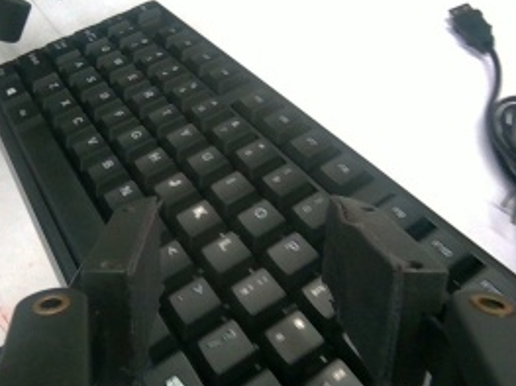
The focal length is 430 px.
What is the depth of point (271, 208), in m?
0.162
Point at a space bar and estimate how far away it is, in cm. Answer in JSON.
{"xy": [79, 222], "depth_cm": 17.2}
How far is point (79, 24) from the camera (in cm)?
31.2
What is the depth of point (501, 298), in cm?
6.8
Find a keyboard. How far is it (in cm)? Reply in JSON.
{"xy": [134, 116], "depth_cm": 20.7}
